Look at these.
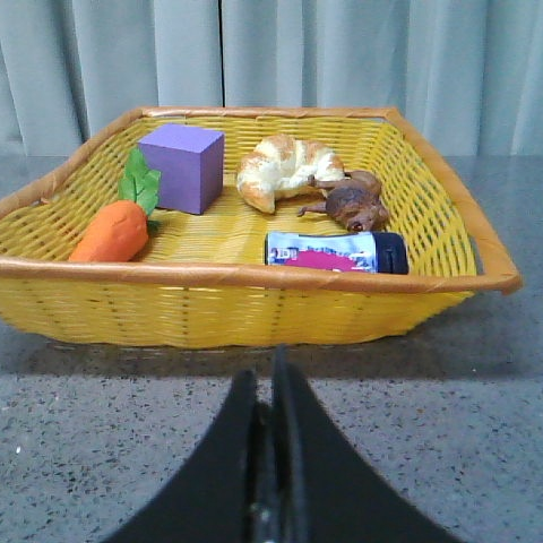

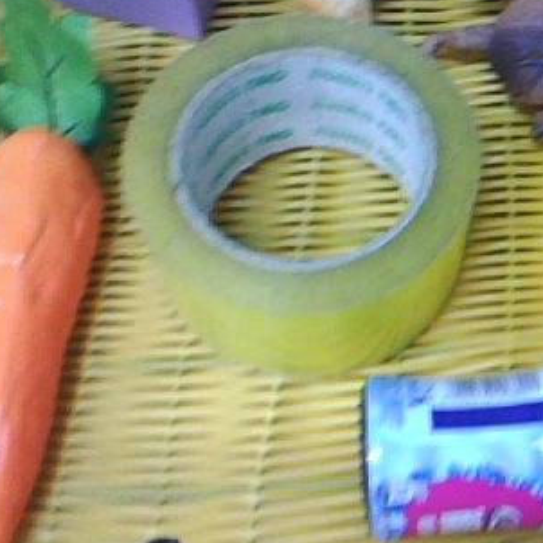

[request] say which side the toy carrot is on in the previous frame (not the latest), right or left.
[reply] Left
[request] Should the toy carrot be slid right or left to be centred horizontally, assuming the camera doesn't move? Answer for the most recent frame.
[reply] Right
